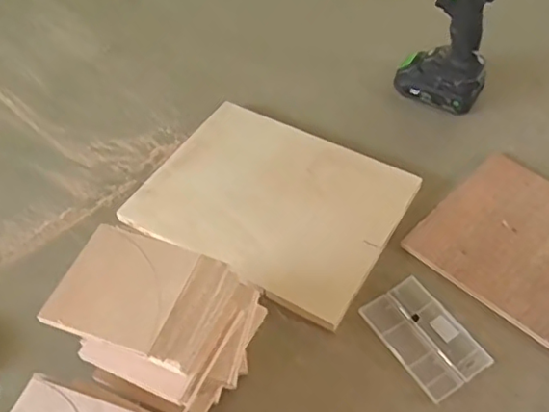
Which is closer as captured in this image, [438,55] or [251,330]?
[251,330]

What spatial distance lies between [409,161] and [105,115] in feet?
1.490

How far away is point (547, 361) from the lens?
0.619m

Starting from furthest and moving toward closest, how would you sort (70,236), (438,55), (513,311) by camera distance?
(438,55), (70,236), (513,311)

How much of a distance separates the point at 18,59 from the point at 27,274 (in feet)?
1.418

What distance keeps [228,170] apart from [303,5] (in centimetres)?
45.5

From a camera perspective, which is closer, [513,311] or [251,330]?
[251,330]

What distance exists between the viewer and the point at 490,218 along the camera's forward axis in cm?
73.5

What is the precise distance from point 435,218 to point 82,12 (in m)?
0.743

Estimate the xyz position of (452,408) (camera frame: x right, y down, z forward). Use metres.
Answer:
(0.180, 0.205, 0.591)

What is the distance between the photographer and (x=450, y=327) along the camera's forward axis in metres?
0.642

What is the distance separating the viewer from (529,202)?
2.453 ft

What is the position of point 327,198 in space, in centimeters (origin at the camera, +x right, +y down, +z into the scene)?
(6.9, -0.9, 75.3)

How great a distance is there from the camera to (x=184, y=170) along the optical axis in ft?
2.570

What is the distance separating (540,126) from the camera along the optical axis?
842 mm

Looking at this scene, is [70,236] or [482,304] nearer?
[482,304]

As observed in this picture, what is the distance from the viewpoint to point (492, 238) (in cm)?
71.4

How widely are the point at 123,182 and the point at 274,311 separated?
287 mm

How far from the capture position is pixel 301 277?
27.24 inches

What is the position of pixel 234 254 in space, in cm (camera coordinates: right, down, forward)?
(-4.8, 5.9, 70.5)

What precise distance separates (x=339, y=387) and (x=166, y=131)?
0.444 metres

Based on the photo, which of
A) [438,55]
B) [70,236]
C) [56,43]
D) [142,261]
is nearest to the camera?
[142,261]

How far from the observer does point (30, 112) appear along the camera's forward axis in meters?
0.881
